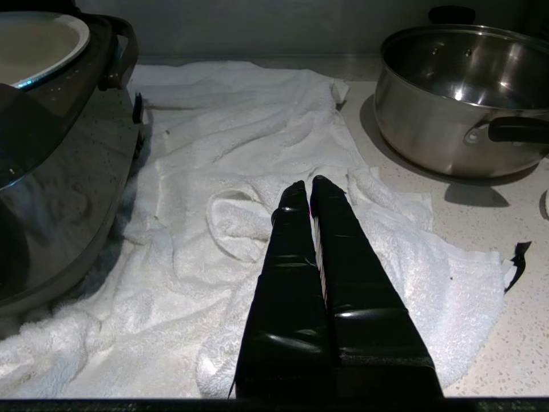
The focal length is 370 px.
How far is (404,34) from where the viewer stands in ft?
1.694

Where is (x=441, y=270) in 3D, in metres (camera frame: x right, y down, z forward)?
(0.157, 0.061, 0.341)

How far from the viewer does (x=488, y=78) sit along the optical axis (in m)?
0.535

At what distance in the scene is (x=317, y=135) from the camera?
519 mm

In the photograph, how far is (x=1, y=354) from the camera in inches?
11.56

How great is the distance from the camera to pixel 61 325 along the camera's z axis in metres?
0.305

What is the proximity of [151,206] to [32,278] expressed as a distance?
15.7cm

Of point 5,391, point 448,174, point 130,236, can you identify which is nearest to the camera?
point 5,391

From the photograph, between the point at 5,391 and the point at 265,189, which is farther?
the point at 265,189

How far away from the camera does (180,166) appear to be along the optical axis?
0.457 meters

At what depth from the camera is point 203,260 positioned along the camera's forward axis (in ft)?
1.180

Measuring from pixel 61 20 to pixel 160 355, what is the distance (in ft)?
1.188

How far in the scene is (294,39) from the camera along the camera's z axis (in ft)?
2.085

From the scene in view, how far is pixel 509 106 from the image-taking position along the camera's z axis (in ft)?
1.673

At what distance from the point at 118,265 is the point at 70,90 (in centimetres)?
16.5

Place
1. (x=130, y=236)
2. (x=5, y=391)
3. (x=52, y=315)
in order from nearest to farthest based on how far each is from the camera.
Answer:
(x=5, y=391)
(x=52, y=315)
(x=130, y=236)

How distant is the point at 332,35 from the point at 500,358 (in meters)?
0.541

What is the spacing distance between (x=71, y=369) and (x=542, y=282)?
43.0 cm

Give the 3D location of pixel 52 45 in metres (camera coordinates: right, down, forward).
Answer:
(-0.251, -0.182, 0.422)

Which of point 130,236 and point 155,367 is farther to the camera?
point 130,236

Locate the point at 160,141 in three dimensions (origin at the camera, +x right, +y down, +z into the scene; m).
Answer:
(-0.154, -0.087, 0.501)

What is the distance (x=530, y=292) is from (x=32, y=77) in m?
0.480
